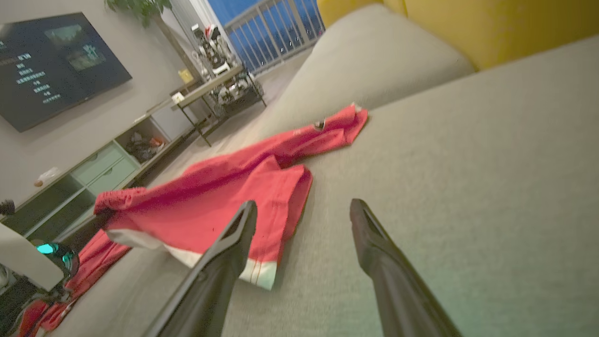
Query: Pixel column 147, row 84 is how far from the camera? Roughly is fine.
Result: 285 cm, roughly.
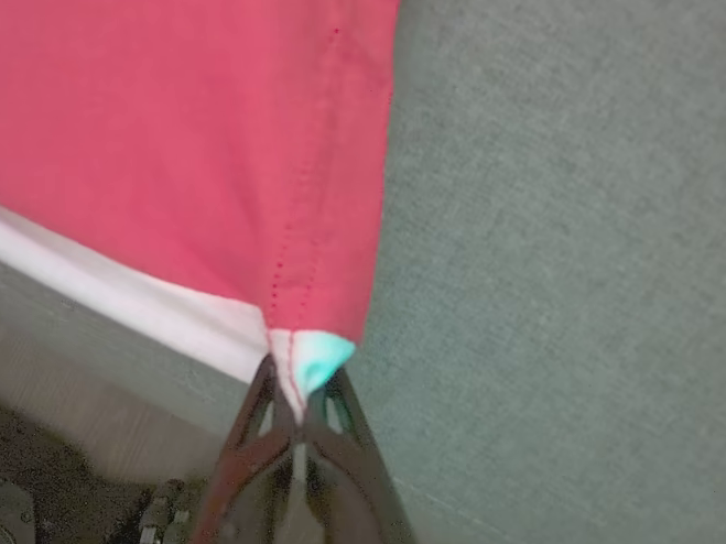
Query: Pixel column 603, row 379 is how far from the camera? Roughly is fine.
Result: 19 cm, roughly.
